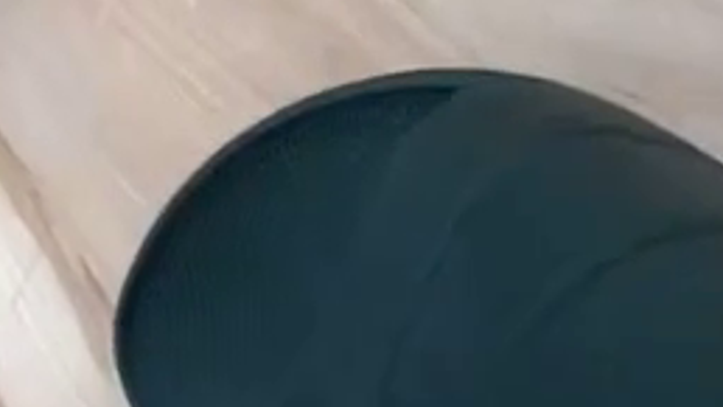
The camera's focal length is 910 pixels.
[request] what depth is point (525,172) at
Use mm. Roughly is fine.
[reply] 113
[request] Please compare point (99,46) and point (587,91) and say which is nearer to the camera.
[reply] point (587,91)
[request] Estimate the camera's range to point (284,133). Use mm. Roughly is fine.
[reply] 151
